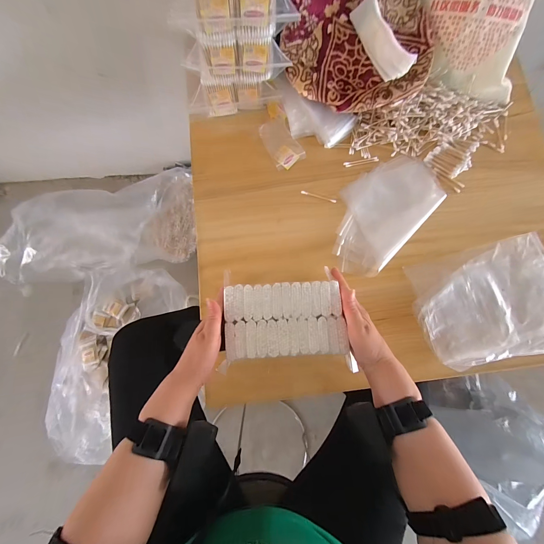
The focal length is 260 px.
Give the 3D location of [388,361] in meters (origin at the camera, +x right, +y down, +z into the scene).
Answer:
(0.163, 0.126, 0.362)

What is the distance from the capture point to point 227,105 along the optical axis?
20.79 inches

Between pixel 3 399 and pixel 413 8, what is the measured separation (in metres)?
1.540

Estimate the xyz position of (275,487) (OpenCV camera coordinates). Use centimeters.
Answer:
(0.6, 40.7, 48.8)

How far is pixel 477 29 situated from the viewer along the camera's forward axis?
0.474m

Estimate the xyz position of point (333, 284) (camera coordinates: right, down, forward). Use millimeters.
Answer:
(100, 21, 422)

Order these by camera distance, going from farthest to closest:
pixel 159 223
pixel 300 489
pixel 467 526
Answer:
pixel 159 223 → pixel 300 489 → pixel 467 526

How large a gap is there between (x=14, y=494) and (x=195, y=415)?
0.938 metres

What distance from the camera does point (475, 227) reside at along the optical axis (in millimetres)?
528

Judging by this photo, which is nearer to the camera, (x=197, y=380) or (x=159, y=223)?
(x=197, y=380)

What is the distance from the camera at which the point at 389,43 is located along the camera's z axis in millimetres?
462

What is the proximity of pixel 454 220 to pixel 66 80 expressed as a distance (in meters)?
1.327

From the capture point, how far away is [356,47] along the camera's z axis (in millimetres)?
491

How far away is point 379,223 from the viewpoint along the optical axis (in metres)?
0.517

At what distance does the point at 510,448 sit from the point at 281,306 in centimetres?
80.8

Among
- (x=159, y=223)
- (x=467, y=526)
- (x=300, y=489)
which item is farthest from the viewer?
(x=159, y=223)

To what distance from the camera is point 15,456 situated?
0.867 m

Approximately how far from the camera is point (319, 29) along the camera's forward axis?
0.473 m

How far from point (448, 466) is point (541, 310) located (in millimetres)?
405

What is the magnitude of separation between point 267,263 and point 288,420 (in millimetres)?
675

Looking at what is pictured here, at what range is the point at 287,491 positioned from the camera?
486 mm

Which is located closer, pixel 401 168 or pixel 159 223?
pixel 401 168
